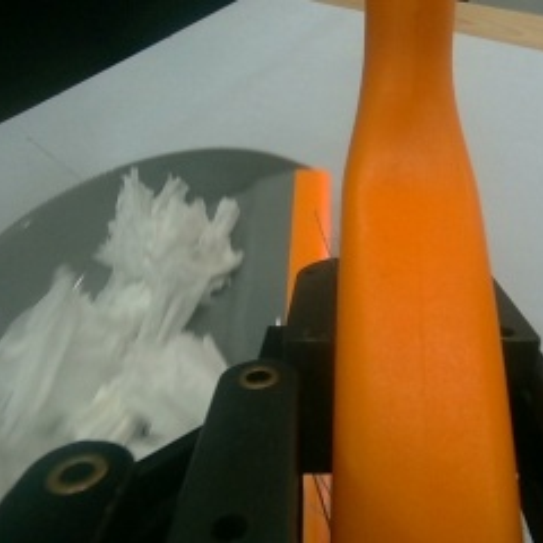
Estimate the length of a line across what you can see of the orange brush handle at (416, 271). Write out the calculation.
True size ≈ 2.4 cm
Edges: (340, 271), (489, 271)
Apparent size = 489 - 340 = 149 px
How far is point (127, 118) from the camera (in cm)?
38.7
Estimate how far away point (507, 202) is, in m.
0.267
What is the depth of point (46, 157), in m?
0.367
